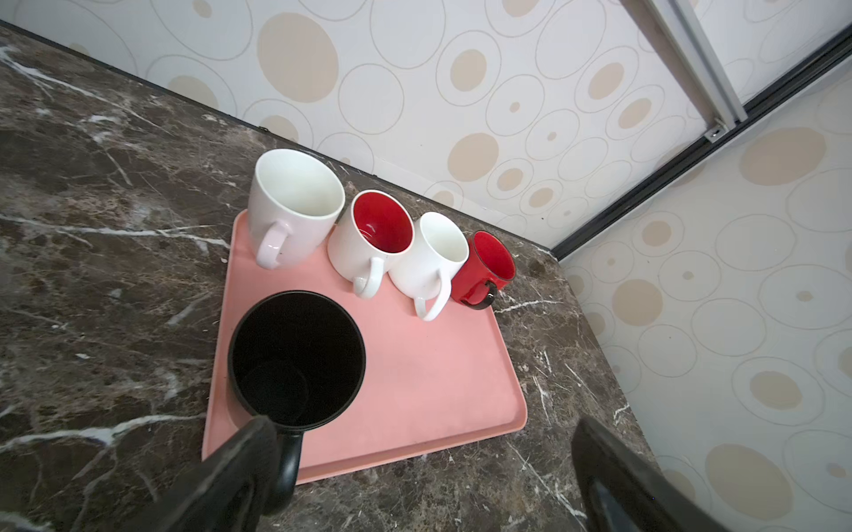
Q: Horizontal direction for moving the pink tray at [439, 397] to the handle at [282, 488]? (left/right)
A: Left.
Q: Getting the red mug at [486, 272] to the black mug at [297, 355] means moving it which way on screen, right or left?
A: Left.
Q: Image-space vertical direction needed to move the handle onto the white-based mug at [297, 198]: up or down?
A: Up.
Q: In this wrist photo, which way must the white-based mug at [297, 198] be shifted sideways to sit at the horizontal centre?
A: Right.
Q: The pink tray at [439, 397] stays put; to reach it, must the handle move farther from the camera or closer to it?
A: Farther.
